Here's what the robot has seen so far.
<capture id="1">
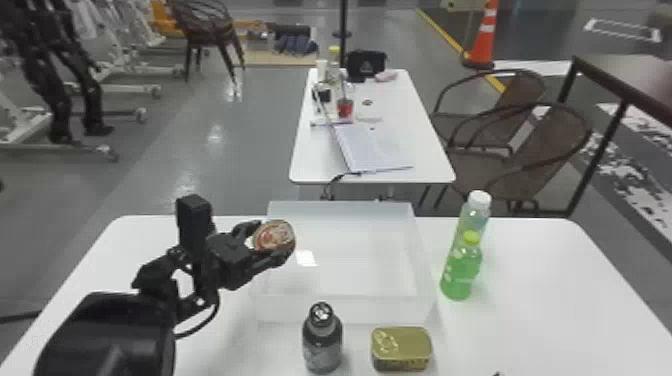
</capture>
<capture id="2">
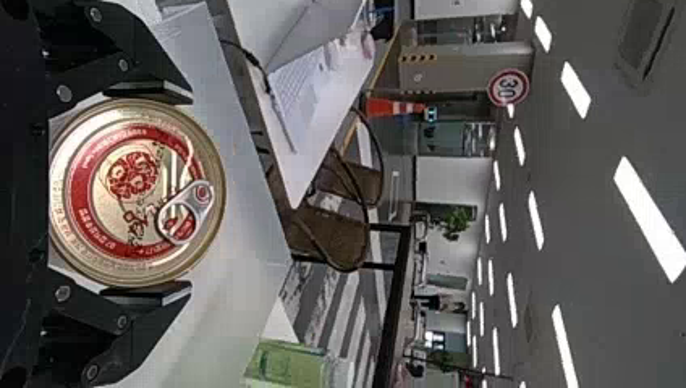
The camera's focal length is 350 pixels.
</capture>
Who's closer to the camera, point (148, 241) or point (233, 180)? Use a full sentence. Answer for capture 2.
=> Between point (148, 241) and point (233, 180), the one that comes first in depth is point (148, 241).
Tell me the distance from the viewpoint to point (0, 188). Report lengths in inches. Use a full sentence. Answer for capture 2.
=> Judging by eye, point (0, 188) is 2.9 inches from the camera.
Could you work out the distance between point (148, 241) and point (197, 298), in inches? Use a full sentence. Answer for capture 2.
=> Point (148, 241) and point (197, 298) are 12.7 inches apart.
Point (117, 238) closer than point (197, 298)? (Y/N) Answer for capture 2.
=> Y
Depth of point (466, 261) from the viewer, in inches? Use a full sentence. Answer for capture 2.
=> From where the picture was taken, point (466, 261) is about 362.5 inches away.
